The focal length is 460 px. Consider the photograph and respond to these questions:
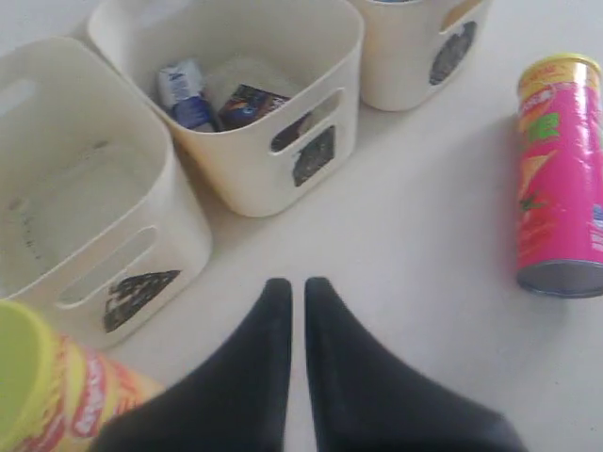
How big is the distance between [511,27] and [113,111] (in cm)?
44.8

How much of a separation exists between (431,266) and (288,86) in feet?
0.87

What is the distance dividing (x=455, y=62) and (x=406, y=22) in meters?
0.11

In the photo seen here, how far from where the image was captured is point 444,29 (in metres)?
0.44

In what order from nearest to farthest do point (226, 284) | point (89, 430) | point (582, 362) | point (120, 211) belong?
point (89, 430), point (582, 362), point (226, 284), point (120, 211)

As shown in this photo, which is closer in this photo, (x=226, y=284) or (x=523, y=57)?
(x=226, y=284)

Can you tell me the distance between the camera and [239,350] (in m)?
0.08

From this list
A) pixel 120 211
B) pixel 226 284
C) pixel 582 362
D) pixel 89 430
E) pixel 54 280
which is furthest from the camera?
pixel 120 211

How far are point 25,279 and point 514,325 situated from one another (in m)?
0.44

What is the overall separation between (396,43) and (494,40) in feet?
0.60

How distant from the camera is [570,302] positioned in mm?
367

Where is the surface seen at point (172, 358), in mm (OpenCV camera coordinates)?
(-107, 129, 393)

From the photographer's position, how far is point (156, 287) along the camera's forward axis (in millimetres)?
385

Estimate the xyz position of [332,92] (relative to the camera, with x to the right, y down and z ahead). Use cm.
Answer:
(2.6, -9.0, 37.1)

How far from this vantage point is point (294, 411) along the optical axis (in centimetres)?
35.4

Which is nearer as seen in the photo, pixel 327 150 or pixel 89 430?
pixel 89 430

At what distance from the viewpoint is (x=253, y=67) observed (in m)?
0.56

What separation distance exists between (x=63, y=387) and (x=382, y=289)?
25.8cm

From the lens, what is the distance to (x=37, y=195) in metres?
0.51

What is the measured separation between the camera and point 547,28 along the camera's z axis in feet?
1.74

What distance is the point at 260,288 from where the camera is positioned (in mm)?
413

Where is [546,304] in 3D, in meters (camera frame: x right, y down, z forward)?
(0.194, 0.078, 0.368)
